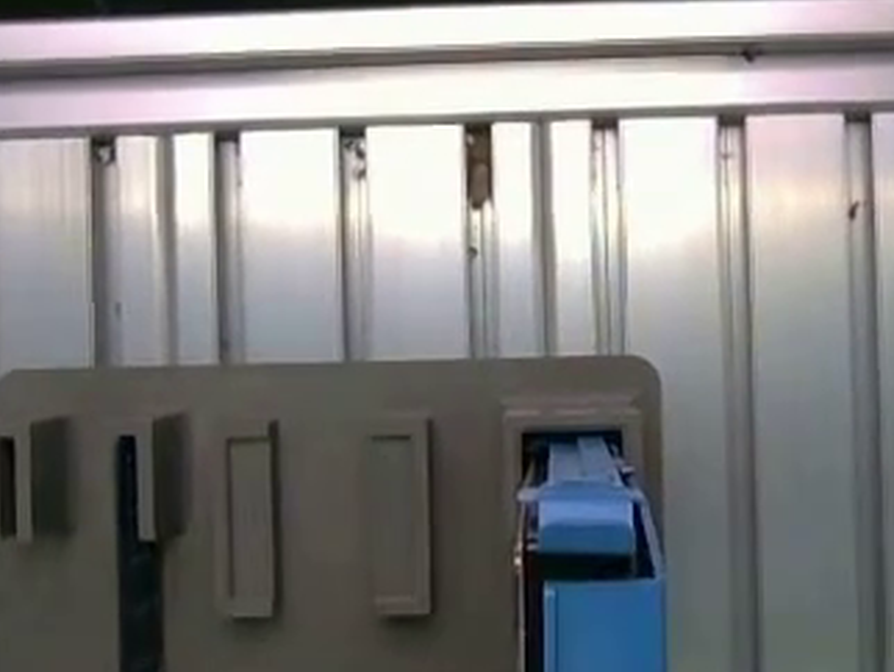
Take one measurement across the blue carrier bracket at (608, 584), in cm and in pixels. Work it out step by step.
Actual span ≈ 2.1 cm
Opposite edges: (541, 592), (662, 579)
Apparent span = √((662 - 541)² + (592 - 579)²) = 122 px
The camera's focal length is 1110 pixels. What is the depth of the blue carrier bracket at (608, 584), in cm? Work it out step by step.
Distance = focal length · actual span / apparent span = 1110 · 2.1 / 122 = 19.1 cm
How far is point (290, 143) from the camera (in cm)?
34.8
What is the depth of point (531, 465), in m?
0.29
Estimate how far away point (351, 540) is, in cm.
33.5
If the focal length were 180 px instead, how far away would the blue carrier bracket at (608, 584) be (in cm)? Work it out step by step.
Distance = focal length · actual span / apparent span = 180 · 2.1 / 122 = 3.1 cm
